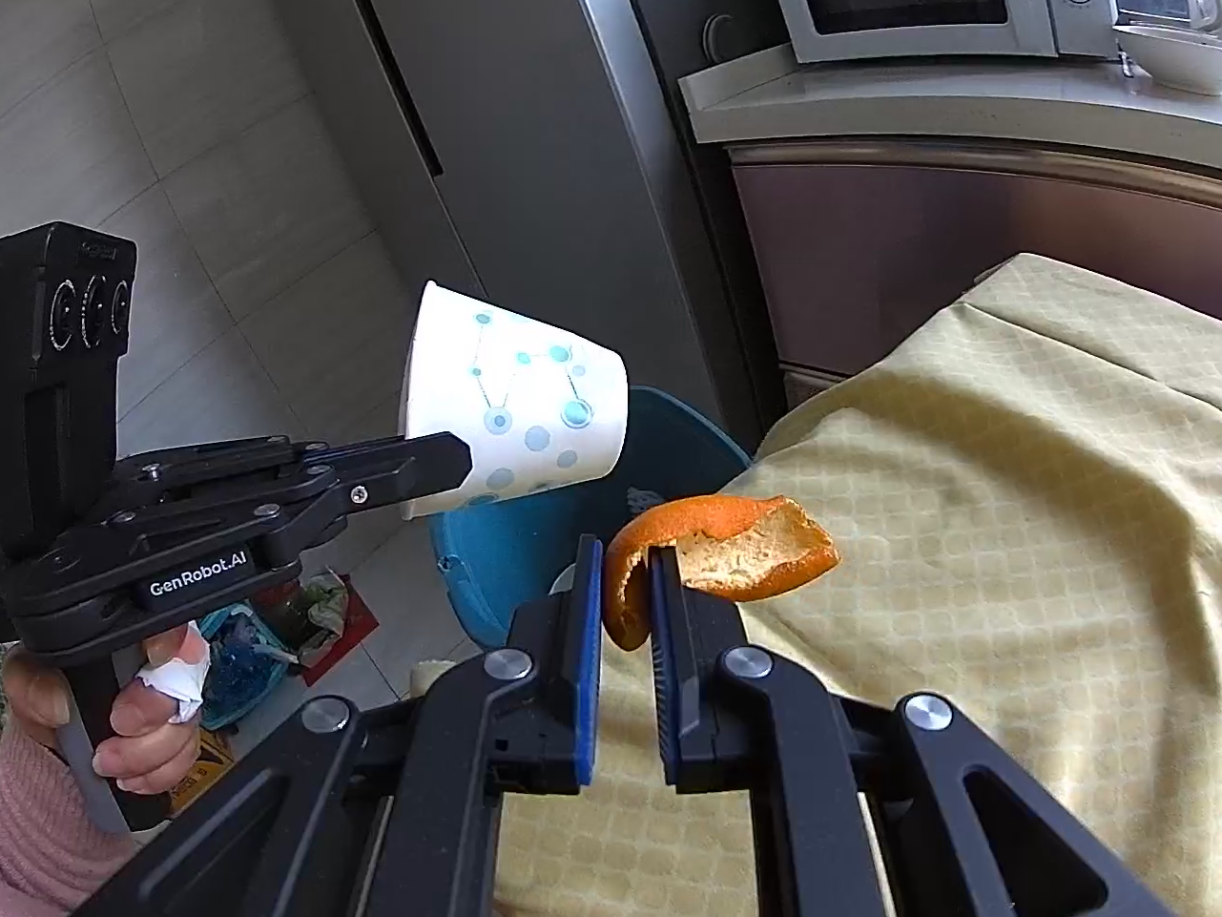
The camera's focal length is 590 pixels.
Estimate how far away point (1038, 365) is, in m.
0.249
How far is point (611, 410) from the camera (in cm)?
21.7
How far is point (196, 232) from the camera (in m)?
1.039
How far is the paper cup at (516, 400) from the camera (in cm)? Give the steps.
Actual span ≈ 8.2 cm
Edge pixels: (402, 400), (627, 400)
Span in the image = 627 - 402 = 225 px
Depth = focal length * actual span / span in the image = 590 * 8.2 / 225 = 21.5 cm
